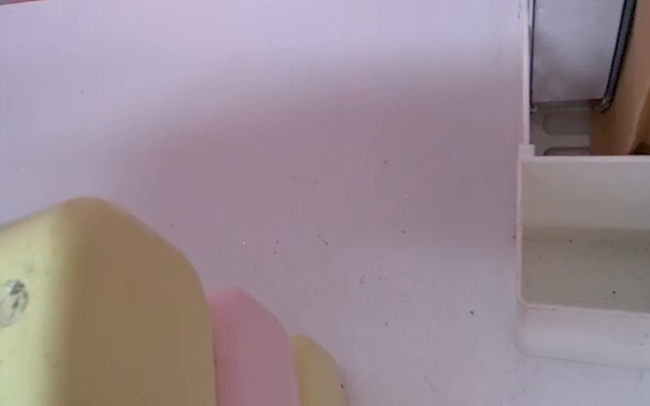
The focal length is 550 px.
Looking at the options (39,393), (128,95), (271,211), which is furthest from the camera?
(128,95)

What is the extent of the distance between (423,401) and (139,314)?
20.6 centimetres

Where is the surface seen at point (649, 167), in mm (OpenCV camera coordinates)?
(136, -14, 241)

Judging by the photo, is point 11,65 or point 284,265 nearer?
point 284,265

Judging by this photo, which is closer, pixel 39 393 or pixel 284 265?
pixel 39 393

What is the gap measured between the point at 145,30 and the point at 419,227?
32.7 centimetres

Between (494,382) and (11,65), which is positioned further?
(11,65)

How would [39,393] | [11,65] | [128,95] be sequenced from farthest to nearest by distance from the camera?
[11,65]
[128,95]
[39,393]

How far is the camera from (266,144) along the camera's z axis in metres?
0.415

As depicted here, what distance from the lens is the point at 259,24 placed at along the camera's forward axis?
0.470m

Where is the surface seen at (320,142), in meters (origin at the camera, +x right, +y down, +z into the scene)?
(-0.005, -0.041, 0.401)

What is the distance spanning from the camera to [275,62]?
446 millimetres

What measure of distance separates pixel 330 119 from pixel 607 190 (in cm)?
19.9

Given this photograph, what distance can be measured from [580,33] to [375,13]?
186 millimetres

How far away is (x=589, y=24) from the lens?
0.277m

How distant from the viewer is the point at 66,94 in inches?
20.09

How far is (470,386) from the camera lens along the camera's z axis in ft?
1.000

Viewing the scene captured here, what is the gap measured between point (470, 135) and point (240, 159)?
168mm

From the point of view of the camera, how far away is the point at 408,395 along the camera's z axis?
0.312 metres

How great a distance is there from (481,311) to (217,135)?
0.771ft

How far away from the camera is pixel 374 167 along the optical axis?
379 mm

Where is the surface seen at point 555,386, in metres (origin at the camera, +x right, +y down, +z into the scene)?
(0.118, 0.089, 0.293)

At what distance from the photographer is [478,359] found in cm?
30.9
